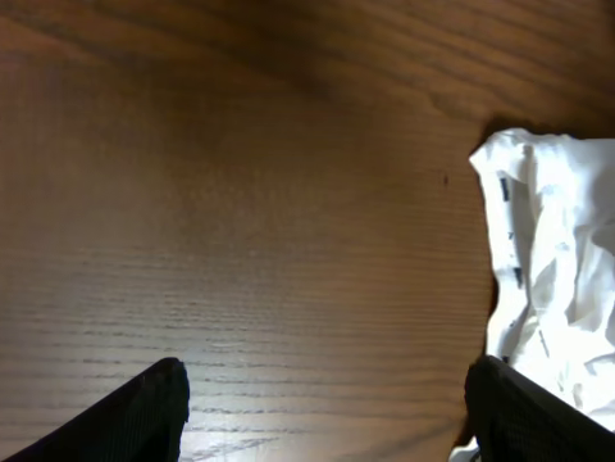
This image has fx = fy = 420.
What's the z-distance of pixel column 595, row 208 from the camera? Report lengths in centimetres. Leave out the unit. 23.0
Is pixel column 296, row 375 at a shallower depth than pixel column 67, row 307? (Y/N) N
what's the real distance pixel column 595, row 208 to pixel column 200, row 247
Report lengths in centimetres. Leave out the unit. 22.1
Checking: how far is pixel column 195, row 200 from pixel column 354, row 39? Report lengths in centimetres. Leave out the unit. 11.7
